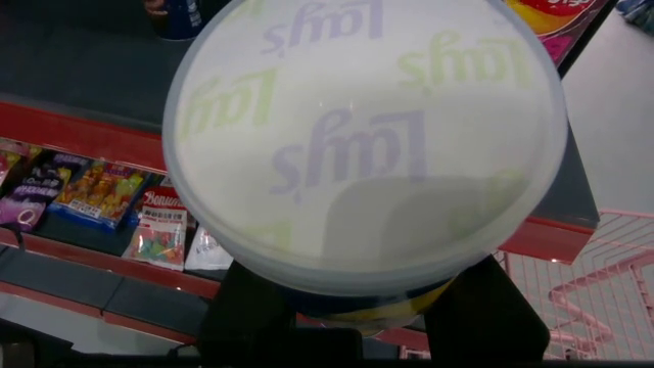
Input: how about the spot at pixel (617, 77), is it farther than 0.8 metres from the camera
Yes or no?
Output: Yes.
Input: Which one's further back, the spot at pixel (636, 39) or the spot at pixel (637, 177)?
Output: The spot at pixel (636, 39).
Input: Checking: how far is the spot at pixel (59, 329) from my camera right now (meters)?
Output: 1.01 metres.
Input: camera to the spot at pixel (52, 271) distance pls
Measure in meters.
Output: 1.03 metres.
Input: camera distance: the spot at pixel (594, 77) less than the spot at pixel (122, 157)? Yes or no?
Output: No.
